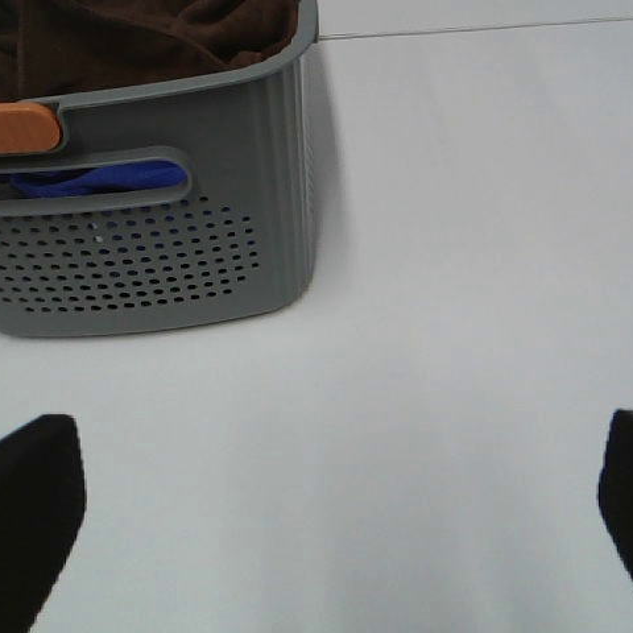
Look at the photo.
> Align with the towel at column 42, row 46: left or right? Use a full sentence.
With respect to the fingers, the towel at column 42, row 46 is located on the left.
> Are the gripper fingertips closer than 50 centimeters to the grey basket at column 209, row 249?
Yes
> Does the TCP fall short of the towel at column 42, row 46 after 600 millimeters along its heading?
No
